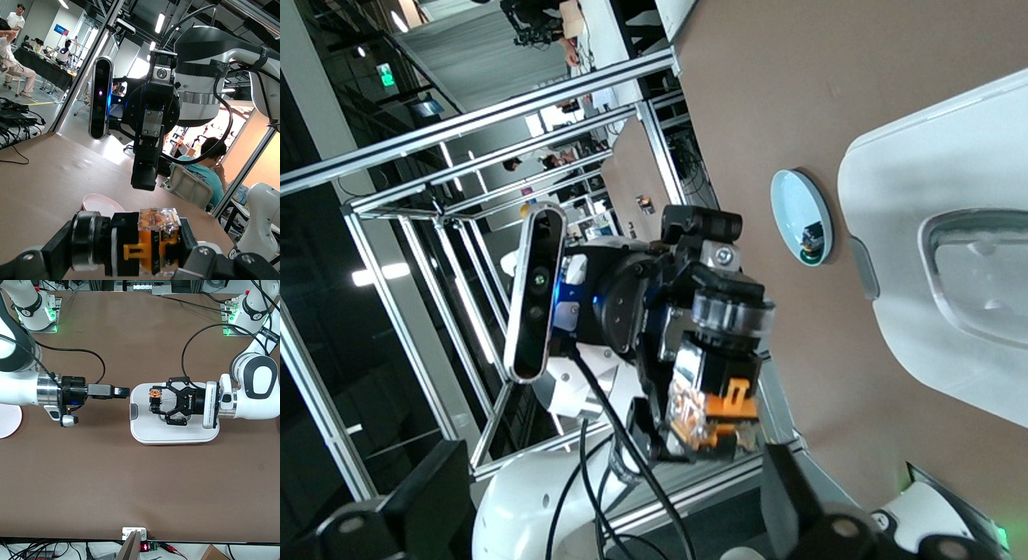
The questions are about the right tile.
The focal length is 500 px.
Prompt: Does the switch at pixel (713, 400) lie farther from the camera than the surface at (800, 196)?
Response: No.

Prompt: Give the 3D distance separating the surface at (585, 558) and the switch at pixel (713, 400). Use cm. Roughly is fine.
Response: Roughly 48 cm.

Prompt: The surface at (350, 522) and the surface at (614, 276): how much farther off is the second one, in cm? Roughly is fine.
Response: Roughly 22 cm.

Prompt: Checking: how far is the surface at (898, 65) from the surface at (718, 11), in cm? Roughly is fine.
Response: Roughly 51 cm.

Prompt: Which object lies further away from the lens, the surface at (585, 558) or the surface at (646, 311)?
Response: The surface at (585, 558).

Prompt: Say the depth of the surface at (718, 11). Use cm. Roughly is fine.
Response: Roughly 95 cm.

Prompt: The surface at (350, 522) is how far from the surface at (646, 311), in cm? Roughly is fine.
Response: Roughly 20 cm.

Prompt: How far does the surface at (898, 65) lie from the point of view of this shot, in cm? Roughly is fine.
Response: Roughly 56 cm.

